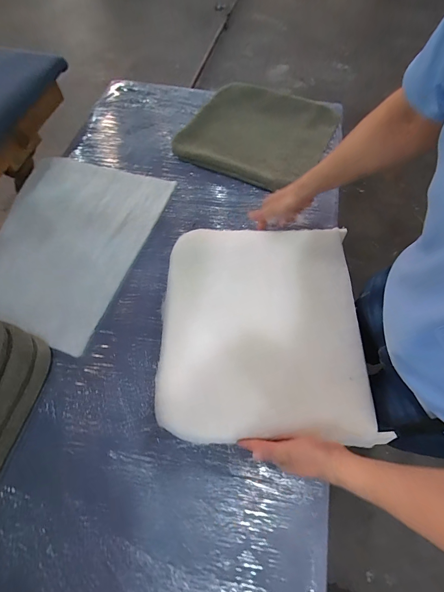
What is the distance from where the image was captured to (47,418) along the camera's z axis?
586mm

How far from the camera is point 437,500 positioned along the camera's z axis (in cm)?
31.8

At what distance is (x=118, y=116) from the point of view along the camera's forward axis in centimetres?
105.5

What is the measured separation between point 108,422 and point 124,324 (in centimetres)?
21.0

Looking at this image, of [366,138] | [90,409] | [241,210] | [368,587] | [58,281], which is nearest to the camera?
[366,138]

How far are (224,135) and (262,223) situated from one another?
432mm

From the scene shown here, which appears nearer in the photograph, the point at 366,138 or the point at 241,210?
the point at 366,138

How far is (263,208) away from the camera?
654 mm

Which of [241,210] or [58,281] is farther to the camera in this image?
[241,210]

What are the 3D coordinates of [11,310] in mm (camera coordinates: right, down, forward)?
(-482, 33, 670)

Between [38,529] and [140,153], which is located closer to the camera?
[38,529]

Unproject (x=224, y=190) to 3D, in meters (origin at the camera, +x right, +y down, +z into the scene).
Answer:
(0.008, -0.316, 0.870)

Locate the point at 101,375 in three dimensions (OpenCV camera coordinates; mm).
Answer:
(-259, 171, 624)

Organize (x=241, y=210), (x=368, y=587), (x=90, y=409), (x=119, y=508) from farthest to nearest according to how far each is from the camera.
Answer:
(x=368, y=587), (x=241, y=210), (x=90, y=409), (x=119, y=508)

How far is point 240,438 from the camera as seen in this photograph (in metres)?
0.515

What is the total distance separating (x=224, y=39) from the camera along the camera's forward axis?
7.153 ft

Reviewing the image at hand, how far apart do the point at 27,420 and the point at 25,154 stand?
2.988 feet

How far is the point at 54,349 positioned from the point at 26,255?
27.4 centimetres

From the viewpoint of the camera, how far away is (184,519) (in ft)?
1.672

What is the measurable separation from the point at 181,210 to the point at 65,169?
16.49 inches

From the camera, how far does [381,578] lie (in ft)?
3.176

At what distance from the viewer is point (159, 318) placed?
2.242 feet

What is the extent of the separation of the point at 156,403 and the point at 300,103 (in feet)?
3.357
